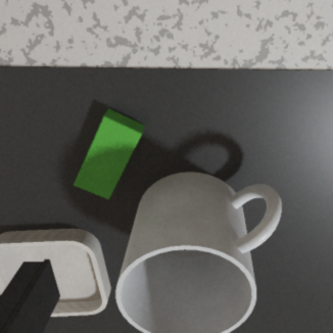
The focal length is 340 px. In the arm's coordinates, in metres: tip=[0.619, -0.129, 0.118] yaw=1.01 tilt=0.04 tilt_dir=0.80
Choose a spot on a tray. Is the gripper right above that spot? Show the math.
Tray: at (64, 262)
Going straight down, the gripper lands at: (200, 98)
Gap right in the picture ≈ -0.126 m
Gap up in the picture ≈ -0.155 m
Picture right, in the arm's axes = (cos(yaw), sin(yaw)) = (cos(1.01), sin(1.01)) = (0.532, 0.847)
Picture up, in the arm's axes = (-sin(yaw), cos(yaw)) = (-0.847, 0.532)
Move = gap right × picture right + gap up × picture up = -0.126 × (0.532, 0.847) + (-0.155) × (-0.847, 0.532) = (0.064, -0.189) m
Target = tip + move = (0.619, -0.129) + (0.064, -0.189) = (0.683, -0.318) m
Distance to move = √(0.064² + (-0.189)²) = 0.200 m
Lined up (within 0.02 m)? 0.200 ≥ 0.02, so no
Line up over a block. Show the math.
Block: at (108, 153)
Going straight down, the gripper lands at: (200, 98)
Gap right in the picture ≈ -0.066 m
Gap up in the picture ≈ -0.036 m
Picture right, in the arm's axes = (cos(yaw), sin(yaw)) = (cos(1.01), sin(1.01)) = (0.532, 0.847)
Picture up, in the arm's axes = (-sin(yaw), cos(yaw)) = (-0.847, 0.532)
Move = gap right × picture right + gap up × picture up = -0.066 × (0.532, 0.847) + (-0.036) × (-0.847, 0.532) = (-0.005, -0.075) m
Target = tip + move = (0.619, -0.129) + (-0.005, -0.075) = (0.614, -0.204) m
Distance to move = √((-0.005)² + (-0.075)²) = 0.075 m
Already lined up (within 0.02 m)? 0.075 ≥ 0.02, so no
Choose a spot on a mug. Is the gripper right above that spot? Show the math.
Mug: at (188, 275)
Going straight down, the gripper lands at: (200, 98)
Gap right in the picture ≈ -0.012 m
Gap up in the picture ≈ -0.149 m
Picture right, in the arm's axes = (cos(yaw), sin(yaw)) = (cos(1.01), sin(1.01)) = (0.532, 0.847)
Picture up, in the arm's axes = (-sin(yaw), cos(yaw)) = (-0.847, 0.532)
Move = gap right × picture right + gap up × picture up = -0.012 × (0.532, 0.847) + (-0.149) × (-0.847, 0.532) = (0.120, -0.089) m
Target = tip + move = (0.619, -0.129) + (0.120, -0.089) = (0.739, -0.218) m
Distance to move = √(0.120² + (-0.089)²) = 0.149 m
Lined up (within 0.02 m)? 0.149 ≥ 0.02, so no
